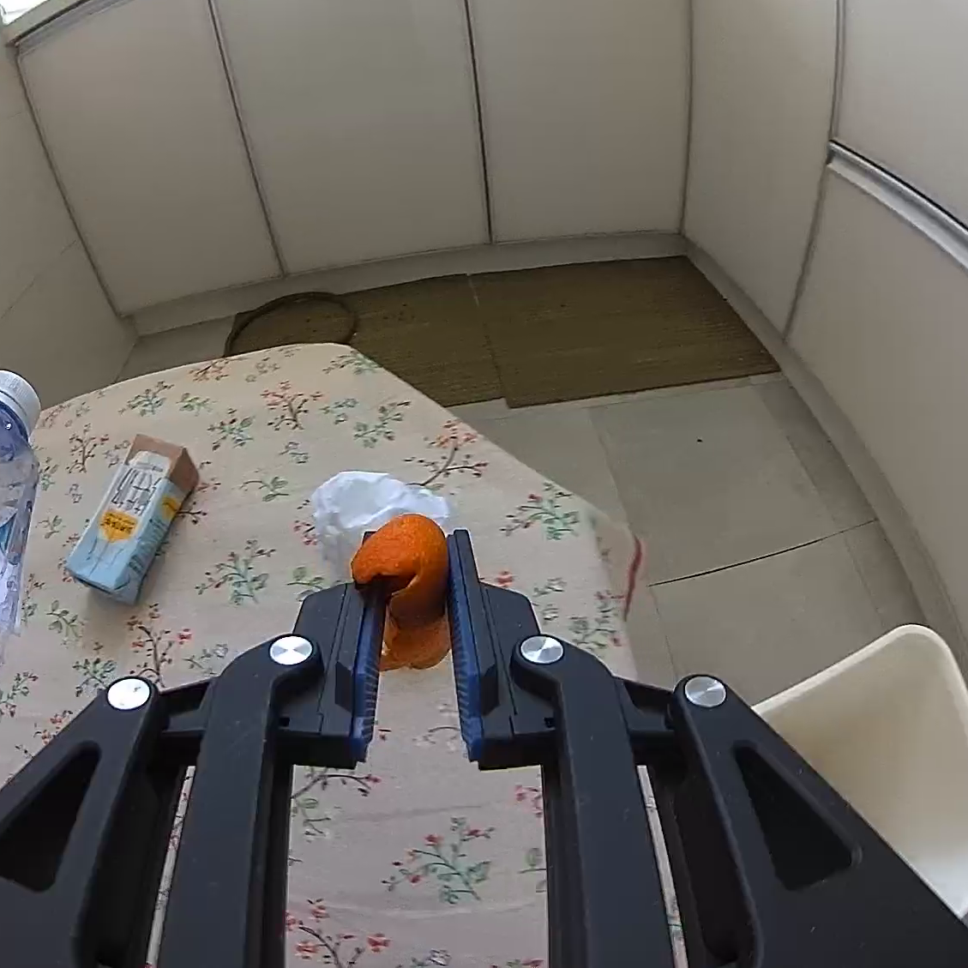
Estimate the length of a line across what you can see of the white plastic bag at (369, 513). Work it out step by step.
Actual span: about 6.4 cm
Opposite edges: (318, 538), (423, 488)
Apparent span = sqrt((423 - 318)^2 + (538 - 488)^2) = 116 px
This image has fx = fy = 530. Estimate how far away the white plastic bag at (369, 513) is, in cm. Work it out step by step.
Depth = focal length * actual span / apparent span = 530 * 6.4 / 116 = 29.2 cm
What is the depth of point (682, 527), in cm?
57.3
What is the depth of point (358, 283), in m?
1.017
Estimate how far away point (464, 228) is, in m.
0.928
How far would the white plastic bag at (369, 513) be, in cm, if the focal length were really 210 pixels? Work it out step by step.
Depth = focal length * actual span / apparent span = 210 * 6.4 / 116 = 11.6 cm
